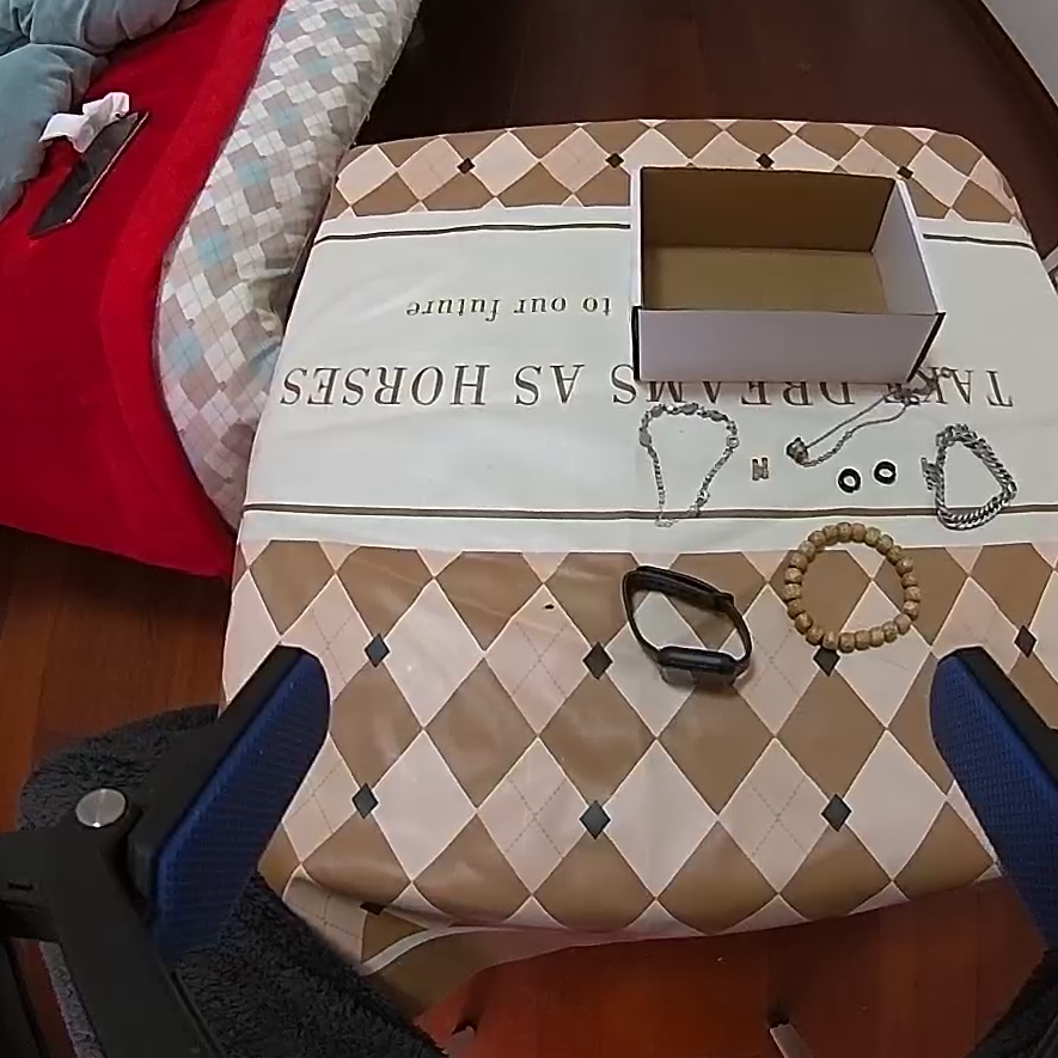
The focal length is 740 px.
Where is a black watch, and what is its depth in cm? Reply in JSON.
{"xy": [690, 624], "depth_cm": 37.8}
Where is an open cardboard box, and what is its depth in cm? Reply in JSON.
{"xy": [782, 344], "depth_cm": 41.6}
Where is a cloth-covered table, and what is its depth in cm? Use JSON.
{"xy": [502, 738], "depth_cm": 34.9}
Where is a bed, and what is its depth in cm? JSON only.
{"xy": [165, 128], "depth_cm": 53.8}
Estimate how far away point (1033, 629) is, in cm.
36.7
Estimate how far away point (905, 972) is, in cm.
60.9
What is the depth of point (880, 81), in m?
1.360
